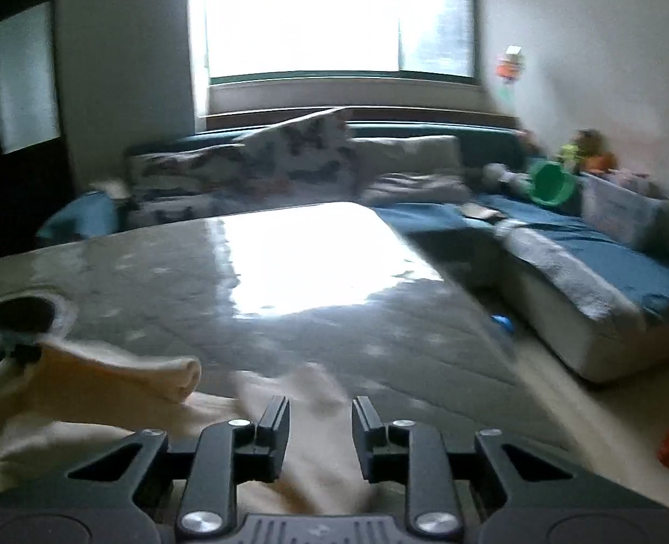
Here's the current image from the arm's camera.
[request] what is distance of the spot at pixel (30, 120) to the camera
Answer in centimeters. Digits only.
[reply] 211.8
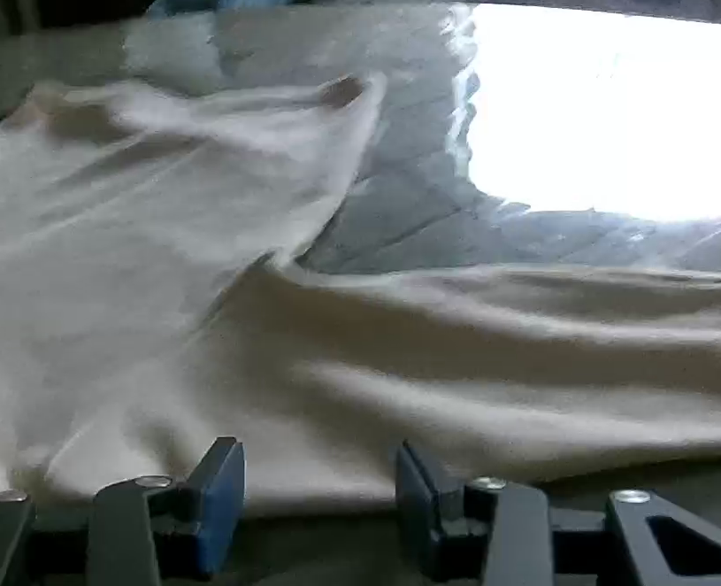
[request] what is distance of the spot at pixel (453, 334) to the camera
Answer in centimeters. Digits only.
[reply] 20.7
